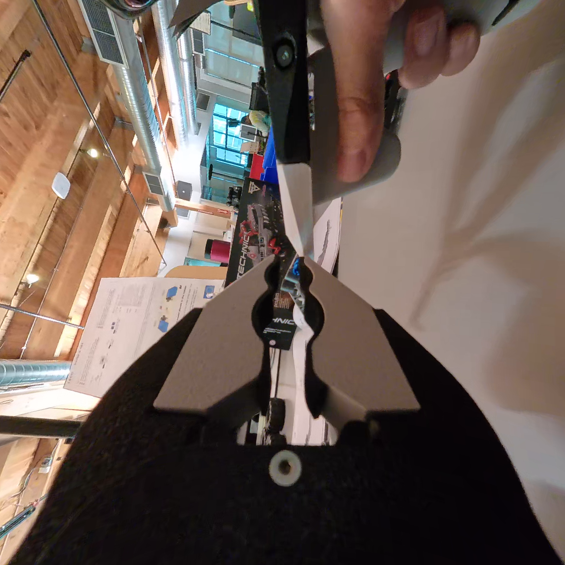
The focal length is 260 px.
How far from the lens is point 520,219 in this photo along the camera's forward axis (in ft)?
0.404

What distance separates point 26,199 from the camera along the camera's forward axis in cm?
308.6

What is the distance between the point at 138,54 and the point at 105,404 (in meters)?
4.950

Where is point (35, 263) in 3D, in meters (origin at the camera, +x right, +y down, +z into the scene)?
(-3.310, -0.243, 3.632)

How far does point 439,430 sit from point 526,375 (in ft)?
0.274

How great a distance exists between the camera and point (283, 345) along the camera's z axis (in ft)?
1.644

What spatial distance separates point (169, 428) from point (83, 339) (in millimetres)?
785

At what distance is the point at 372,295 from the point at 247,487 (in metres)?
0.216

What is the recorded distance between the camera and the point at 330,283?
4.37 inches

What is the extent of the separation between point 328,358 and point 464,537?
4.3cm

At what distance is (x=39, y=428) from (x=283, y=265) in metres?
0.883

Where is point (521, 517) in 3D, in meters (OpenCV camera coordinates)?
(0.043, 0.042, 0.046)

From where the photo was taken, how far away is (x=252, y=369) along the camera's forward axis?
73 mm

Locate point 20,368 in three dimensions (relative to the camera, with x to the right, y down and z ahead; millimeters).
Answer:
(-2527, 840, 2598)

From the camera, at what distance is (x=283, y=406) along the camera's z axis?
0.466m

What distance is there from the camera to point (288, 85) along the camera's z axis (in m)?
0.101

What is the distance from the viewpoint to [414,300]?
185mm

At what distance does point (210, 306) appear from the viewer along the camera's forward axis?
0.098 metres
